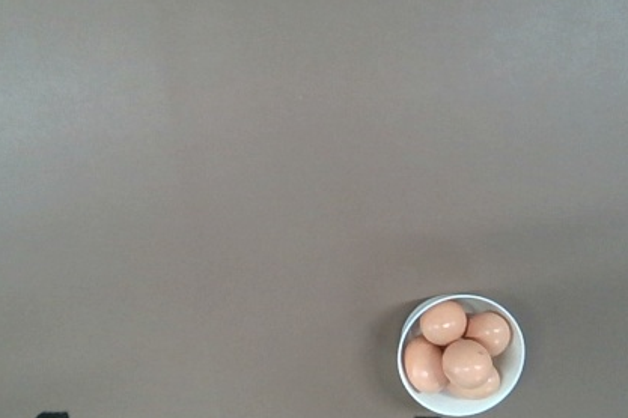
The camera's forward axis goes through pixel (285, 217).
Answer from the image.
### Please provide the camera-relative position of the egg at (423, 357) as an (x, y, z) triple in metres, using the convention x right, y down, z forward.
(0.128, 0.129, 0.539)

